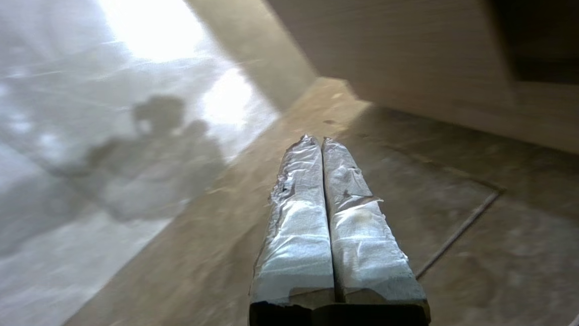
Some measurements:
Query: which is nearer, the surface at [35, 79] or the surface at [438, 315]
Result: surface at [438, 315]
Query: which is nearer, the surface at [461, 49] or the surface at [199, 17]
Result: surface at [461, 49]
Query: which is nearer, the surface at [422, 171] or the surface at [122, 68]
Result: surface at [422, 171]
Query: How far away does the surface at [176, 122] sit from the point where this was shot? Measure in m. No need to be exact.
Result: 0.59
